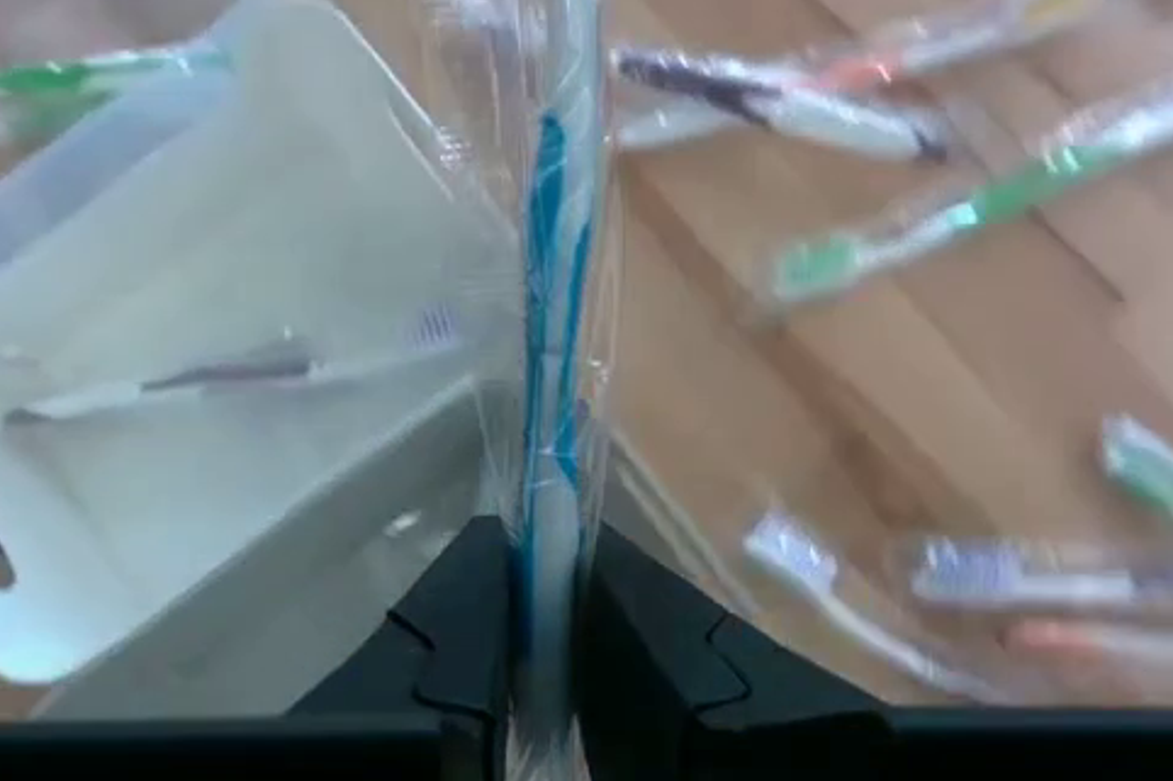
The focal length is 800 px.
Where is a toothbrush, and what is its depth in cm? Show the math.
Pixel: (762, 96)
Edges: (622, 50), (946, 154)
Apparent span = sqrt((946 - 622)^2 + (154 - 50)^2) = 340 px
True span ≈ 12.6 cm
Distance from the camera = focal length * true span / apparent span = 800 * 12.6 / 340 = 29.6 cm
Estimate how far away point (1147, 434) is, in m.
0.264
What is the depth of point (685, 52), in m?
0.306
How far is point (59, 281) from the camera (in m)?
0.286
